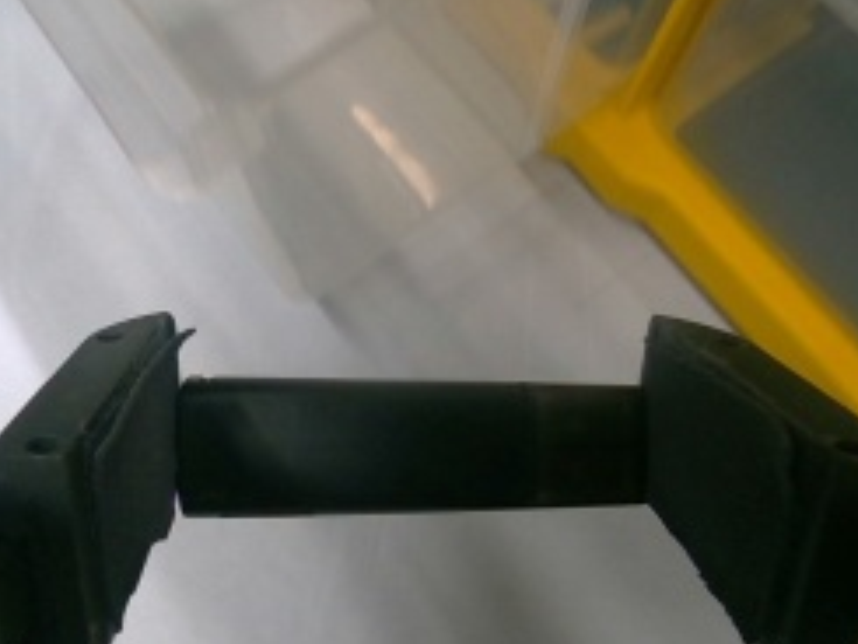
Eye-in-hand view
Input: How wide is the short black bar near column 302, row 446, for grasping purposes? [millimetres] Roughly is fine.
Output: 15 mm.
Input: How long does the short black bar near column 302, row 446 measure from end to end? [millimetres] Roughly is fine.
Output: 57 mm.
